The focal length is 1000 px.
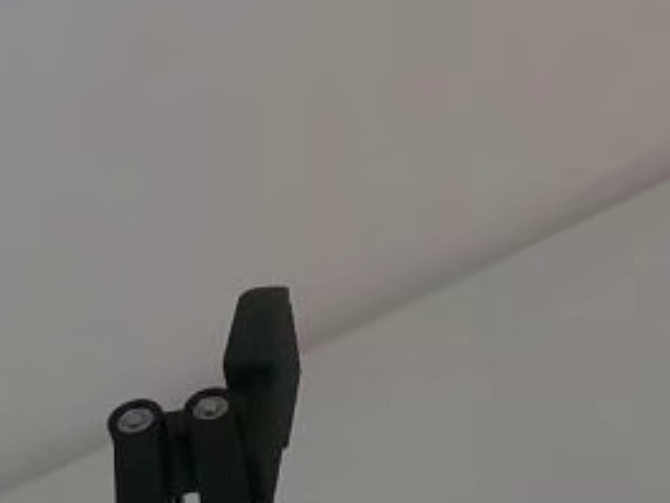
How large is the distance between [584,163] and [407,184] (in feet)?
0.277

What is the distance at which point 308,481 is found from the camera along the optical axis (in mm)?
298

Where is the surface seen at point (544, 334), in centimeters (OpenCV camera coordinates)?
(7.0, 2.8, 33.1)

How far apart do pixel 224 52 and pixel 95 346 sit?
107 mm

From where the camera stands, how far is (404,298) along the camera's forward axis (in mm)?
382

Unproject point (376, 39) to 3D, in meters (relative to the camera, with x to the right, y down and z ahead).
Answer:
(0.015, -0.073, 0.343)

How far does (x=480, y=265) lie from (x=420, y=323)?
0.152ft

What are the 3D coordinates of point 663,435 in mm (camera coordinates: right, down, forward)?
(95, 53, 281)

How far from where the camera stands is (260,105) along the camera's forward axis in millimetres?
333

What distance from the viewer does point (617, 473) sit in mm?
273

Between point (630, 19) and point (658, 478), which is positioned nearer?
point (658, 478)

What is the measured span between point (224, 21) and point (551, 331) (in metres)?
0.146

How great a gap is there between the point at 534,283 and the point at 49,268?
162 mm

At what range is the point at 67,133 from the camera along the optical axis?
1.009ft

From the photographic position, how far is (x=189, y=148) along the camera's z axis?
1.077 feet

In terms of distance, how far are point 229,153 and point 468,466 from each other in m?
0.128

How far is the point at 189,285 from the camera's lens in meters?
0.352

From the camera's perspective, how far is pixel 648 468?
272mm

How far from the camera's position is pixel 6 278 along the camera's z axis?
0.320 metres
